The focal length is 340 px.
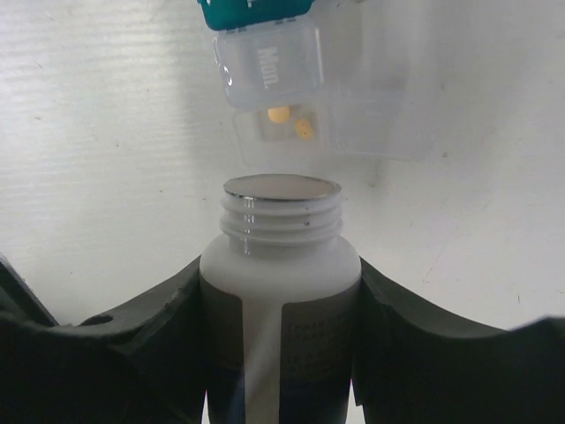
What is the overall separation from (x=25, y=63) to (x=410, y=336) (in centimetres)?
18.7

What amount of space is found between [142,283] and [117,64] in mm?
147

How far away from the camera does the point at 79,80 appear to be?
156 mm

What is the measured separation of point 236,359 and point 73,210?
0.16 m

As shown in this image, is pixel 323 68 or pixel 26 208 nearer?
pixel 323 68

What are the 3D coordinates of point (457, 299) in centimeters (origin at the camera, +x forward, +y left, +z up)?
(24.7, -12.6, -6.2)

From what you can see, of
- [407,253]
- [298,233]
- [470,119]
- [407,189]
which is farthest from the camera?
[407,253]

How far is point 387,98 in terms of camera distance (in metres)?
0.16

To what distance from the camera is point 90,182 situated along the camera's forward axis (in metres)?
0.19

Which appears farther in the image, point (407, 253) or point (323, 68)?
point (407, 253)

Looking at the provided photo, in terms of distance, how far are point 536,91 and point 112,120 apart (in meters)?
0.20

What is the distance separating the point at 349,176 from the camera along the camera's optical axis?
185 millimetres

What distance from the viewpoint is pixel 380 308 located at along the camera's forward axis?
0.08m

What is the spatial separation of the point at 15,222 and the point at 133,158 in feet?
0.31

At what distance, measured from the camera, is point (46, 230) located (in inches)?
8.31

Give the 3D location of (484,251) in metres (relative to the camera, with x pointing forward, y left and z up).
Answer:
(0.218, -0.128, -0.024)

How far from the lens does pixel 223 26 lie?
0.398 ft

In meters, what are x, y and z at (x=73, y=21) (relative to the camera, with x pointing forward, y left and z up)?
(0.141, 0.087, 0.080)

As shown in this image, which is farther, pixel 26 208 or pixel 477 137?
pixel 26 208

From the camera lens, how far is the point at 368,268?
11.6 cm

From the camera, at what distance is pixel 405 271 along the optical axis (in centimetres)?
22.9

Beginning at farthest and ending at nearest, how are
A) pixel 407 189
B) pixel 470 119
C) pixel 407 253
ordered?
pixel 407 253 > pixel 407 189 > pixel 470 119

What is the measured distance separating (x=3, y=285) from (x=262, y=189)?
24.2cm
